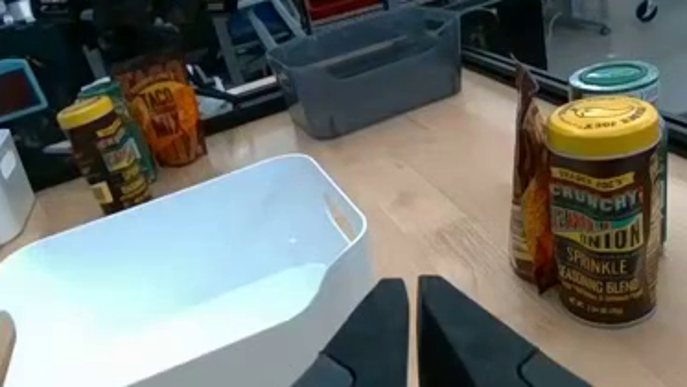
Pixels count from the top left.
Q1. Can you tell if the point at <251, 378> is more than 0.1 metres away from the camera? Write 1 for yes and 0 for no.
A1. 1

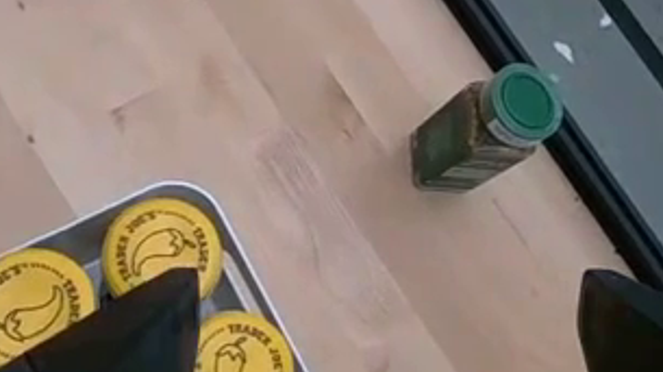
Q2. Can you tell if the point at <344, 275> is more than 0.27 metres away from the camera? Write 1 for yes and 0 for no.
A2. 1

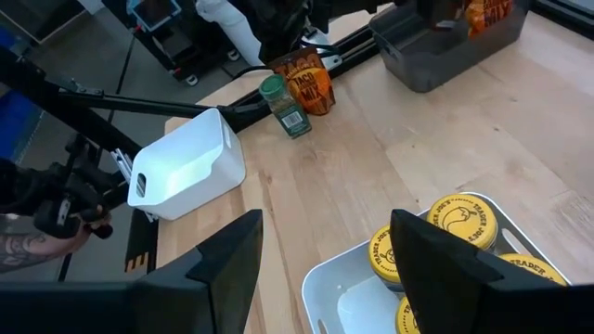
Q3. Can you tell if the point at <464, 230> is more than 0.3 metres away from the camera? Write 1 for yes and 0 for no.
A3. 0

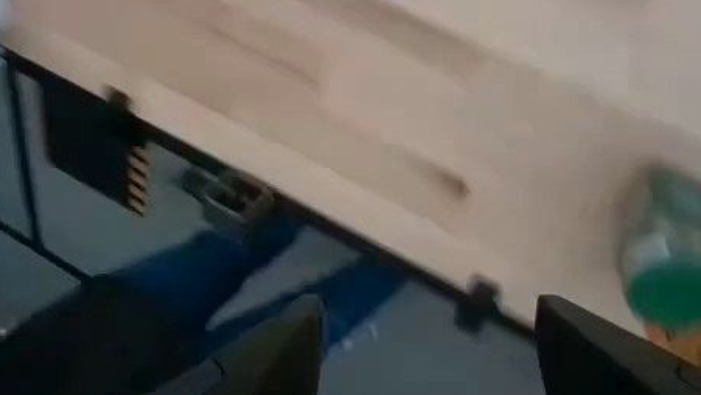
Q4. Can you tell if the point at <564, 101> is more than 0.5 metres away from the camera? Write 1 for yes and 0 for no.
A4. 0

